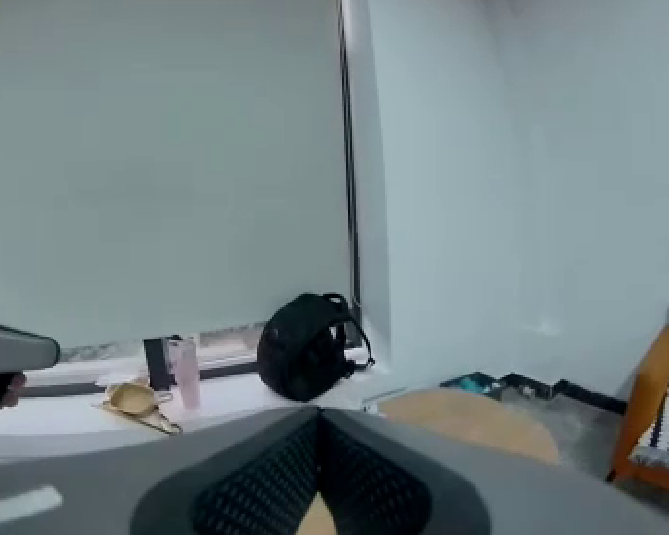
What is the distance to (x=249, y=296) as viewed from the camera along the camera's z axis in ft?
3.817

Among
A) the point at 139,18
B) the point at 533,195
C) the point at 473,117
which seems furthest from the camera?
the point at 533,195

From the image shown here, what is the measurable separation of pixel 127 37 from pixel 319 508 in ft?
5.372

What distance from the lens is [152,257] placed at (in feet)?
3.229

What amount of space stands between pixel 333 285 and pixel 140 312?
812 millimetres

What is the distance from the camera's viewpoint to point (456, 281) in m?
1.327

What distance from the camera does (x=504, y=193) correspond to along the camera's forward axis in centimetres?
147.0

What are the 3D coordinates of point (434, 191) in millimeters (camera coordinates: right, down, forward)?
(443, -335, 1248)

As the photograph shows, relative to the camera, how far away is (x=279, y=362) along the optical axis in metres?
0.967

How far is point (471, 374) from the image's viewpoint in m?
1.322

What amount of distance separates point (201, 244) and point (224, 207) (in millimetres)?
170

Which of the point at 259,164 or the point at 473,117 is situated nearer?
the point at 259,164

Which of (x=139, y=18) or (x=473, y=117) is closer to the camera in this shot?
(x=139, y=18)

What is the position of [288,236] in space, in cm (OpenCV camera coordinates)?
(-19.2, -13.2, 122.4)

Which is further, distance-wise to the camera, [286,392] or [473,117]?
[473,117]

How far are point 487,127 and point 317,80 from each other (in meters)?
0.912

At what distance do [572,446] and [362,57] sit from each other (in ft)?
6.617

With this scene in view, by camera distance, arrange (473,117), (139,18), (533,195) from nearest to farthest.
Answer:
1. (139,18)
2. (473,117)
3. (533,195)

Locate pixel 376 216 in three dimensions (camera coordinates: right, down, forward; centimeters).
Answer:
(17.6, -21.3, 122.1)

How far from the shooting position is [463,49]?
1322 mm

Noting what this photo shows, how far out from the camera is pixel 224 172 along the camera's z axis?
3.555ft

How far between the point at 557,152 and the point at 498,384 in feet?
4.157

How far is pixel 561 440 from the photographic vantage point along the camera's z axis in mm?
1078
